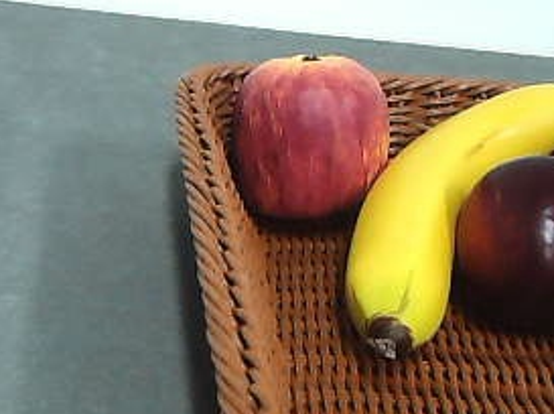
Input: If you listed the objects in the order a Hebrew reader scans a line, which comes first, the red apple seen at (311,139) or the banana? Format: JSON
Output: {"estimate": "the banana"}
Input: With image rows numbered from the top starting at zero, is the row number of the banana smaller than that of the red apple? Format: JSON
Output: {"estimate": "no"}
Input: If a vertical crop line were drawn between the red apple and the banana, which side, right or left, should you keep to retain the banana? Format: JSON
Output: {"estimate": "right"}
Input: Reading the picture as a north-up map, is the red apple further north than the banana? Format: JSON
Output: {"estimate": "yes"}
